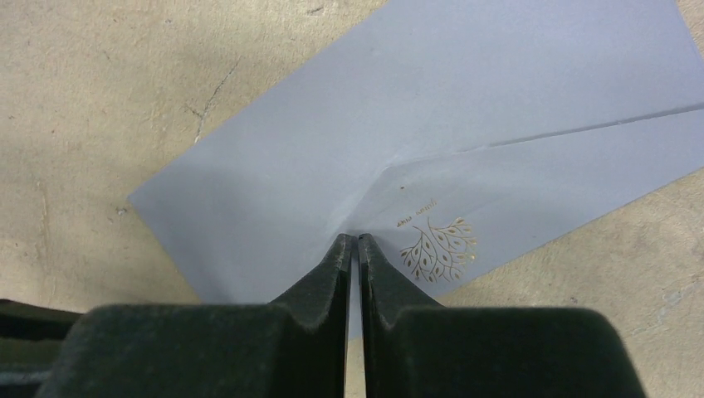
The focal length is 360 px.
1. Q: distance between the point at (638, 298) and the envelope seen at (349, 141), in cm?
Approx. 13 centimetres.
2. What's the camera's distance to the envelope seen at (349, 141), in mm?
Approx. 146 millimetres.
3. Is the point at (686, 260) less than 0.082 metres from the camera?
Nope.
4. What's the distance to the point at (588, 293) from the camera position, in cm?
Approx. 15 centimetres.
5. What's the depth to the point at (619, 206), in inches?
Approx. 5 inches.
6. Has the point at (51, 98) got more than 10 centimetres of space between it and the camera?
Yep.
